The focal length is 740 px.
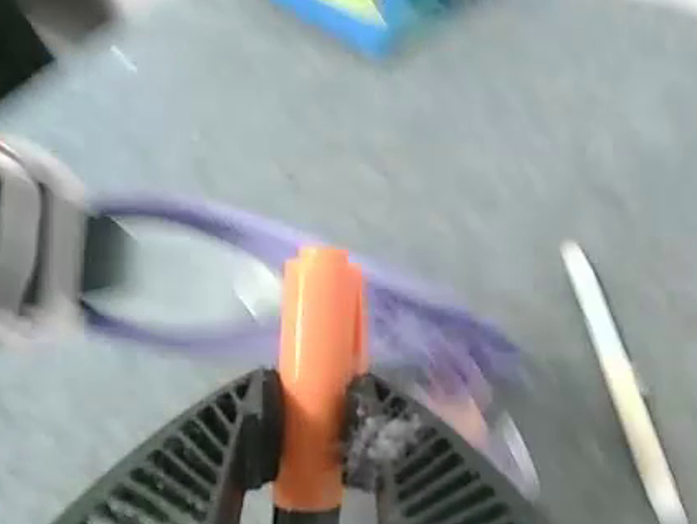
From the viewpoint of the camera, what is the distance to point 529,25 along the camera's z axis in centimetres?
54.6

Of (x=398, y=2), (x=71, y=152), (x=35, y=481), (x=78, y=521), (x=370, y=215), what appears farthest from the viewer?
(x=71, y=152)

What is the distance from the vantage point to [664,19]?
20.25 inches

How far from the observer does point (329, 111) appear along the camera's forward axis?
0.542 m

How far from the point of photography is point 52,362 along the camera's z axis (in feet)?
1.508

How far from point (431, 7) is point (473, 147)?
0.127 metres

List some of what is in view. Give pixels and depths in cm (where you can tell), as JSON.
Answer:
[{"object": "orange cap", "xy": [319, 328], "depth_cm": 13.0}, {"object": "pouch", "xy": [423, 328]}]

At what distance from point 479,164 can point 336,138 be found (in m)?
0.108

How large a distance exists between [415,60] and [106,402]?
0.323 metres

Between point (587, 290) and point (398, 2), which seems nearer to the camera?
point (587, 290)

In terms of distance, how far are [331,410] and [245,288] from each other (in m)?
0.334

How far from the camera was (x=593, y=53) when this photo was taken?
1.678 feet

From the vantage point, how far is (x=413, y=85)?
0.537 m

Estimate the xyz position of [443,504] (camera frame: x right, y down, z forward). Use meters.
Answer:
(0.012, 0.032, 0.098)

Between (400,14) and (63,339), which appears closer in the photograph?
(63,339)

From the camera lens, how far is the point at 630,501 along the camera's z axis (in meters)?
0.326

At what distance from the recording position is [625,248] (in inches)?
16.06

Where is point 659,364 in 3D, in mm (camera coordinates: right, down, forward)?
(152, 50, 362)
